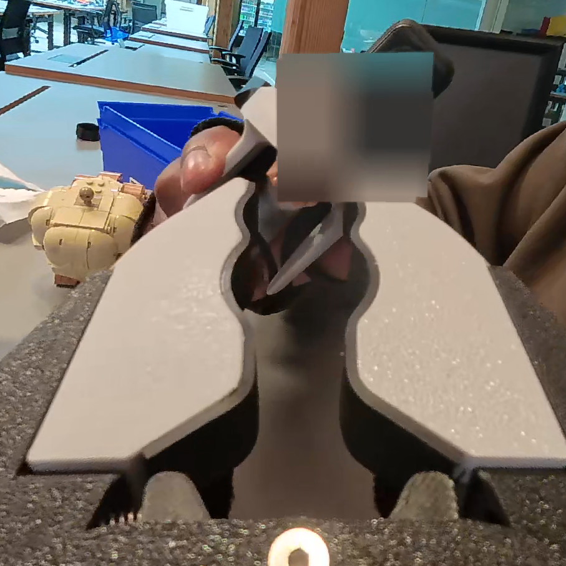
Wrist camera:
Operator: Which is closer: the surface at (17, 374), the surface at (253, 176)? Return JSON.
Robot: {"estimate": "surface at (17, 374)"}
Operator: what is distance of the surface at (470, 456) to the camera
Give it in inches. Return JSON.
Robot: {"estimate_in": 2.6}
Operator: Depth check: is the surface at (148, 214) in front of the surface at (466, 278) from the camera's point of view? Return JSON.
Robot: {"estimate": false}
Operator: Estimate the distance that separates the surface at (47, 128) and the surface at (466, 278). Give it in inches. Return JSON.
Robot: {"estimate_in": 45.2}
